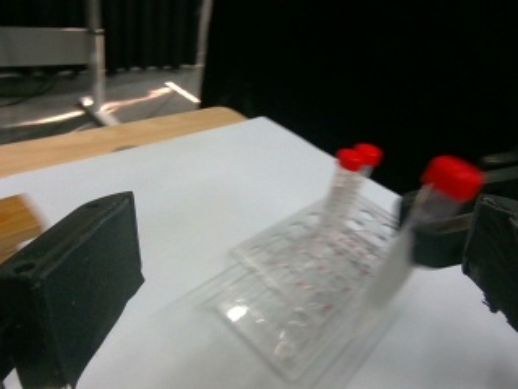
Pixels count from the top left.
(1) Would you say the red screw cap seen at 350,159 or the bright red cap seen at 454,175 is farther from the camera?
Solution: The red screw cap
